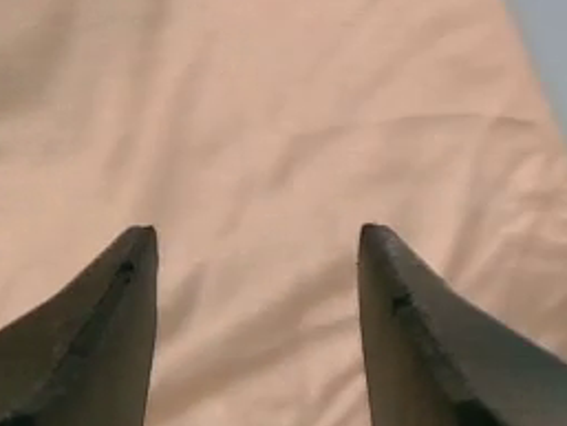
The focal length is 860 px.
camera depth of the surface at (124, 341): 111 mm.
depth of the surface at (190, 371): 277 mm.
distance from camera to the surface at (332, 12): 250 mm.
